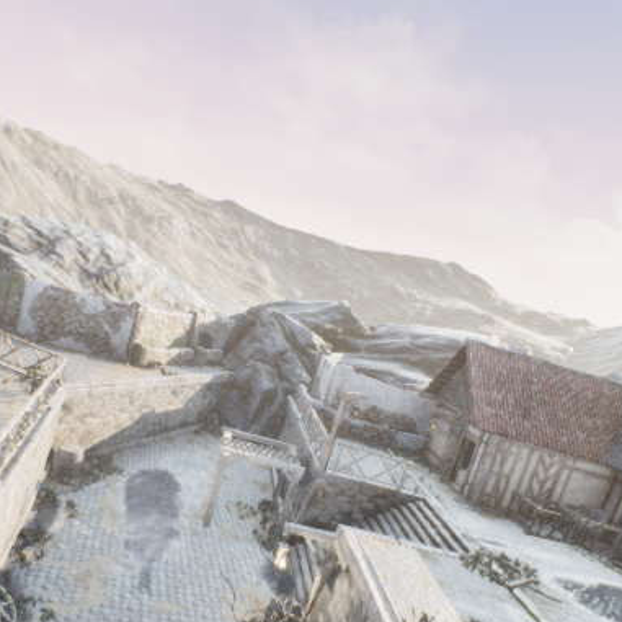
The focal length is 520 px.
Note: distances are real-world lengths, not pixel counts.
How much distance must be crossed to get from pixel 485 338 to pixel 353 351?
1085 centimetres

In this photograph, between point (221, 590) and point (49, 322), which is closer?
point (221, 590)

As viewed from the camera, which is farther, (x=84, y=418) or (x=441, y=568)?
(x=84, y=418)

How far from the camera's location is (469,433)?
2137 centimetres

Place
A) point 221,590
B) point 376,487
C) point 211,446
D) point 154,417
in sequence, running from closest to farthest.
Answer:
1. point 221,590
2. point 376,487
3. point 154,417
4. point 211,446

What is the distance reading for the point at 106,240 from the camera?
3972 cm

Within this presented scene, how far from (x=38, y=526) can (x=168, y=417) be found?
12.3 metres

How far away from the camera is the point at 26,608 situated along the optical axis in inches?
427

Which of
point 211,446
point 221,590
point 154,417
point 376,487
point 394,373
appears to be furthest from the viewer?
point 394,373

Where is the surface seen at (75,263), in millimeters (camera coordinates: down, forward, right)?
(-2862, 34076, -15512)

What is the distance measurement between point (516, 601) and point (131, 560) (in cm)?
1076

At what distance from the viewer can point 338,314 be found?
42196 millimetres

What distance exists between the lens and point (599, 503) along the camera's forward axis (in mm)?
20287

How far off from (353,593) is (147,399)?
51.6ft

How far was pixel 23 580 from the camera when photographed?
1212 centimetres

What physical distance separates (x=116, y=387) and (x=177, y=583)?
1011 cm

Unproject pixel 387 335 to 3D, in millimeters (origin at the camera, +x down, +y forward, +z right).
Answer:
(2394, 43684, 6140)

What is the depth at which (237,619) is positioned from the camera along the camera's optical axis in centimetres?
1314

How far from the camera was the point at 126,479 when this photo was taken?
796 inches

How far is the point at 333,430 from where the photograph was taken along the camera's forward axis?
18289 millimetres

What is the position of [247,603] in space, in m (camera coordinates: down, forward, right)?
(8.64, 14.13, -1.88)

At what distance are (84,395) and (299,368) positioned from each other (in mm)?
16135

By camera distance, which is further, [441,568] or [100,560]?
[100,560]
